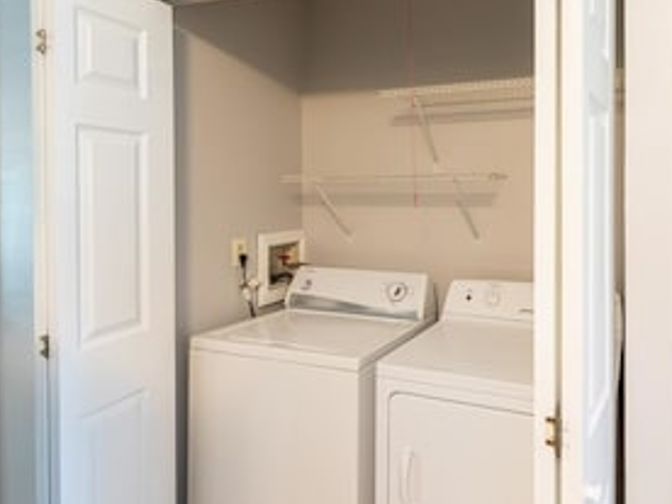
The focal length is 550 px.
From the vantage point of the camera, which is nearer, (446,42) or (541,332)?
(541,332)

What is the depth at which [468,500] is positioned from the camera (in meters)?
1.56

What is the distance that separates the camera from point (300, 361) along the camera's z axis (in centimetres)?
187

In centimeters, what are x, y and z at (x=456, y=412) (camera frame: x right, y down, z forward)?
(36, 44, 156)

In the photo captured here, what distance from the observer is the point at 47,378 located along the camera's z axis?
1618 mm

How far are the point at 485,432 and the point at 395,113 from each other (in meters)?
1.43

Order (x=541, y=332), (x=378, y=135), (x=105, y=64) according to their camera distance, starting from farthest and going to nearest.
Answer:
(x=378, y=135) → (x=105, y=64) → (x=541, y=332)

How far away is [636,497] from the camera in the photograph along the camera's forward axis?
3.69 feet

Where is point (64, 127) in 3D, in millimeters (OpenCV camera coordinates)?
(-651, -329, 1554)

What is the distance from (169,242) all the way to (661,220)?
1.49 meters

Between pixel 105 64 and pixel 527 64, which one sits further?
pixel 527 64

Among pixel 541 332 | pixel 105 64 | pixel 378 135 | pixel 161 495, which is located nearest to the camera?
pixel 541 332

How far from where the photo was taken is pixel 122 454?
186 cm

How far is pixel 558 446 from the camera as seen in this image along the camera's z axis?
2.59 ft

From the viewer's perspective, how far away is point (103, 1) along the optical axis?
5.40 feet

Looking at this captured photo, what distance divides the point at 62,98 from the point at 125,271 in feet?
1.68

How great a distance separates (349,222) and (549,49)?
1850 mm

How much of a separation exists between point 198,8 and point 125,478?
62.9 inches

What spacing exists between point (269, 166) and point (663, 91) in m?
1.77

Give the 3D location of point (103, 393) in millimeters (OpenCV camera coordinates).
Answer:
(-601, 374, 1759)

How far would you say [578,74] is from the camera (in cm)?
72

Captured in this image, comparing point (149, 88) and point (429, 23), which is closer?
point (149, 88)

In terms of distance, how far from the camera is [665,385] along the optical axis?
1070 mm
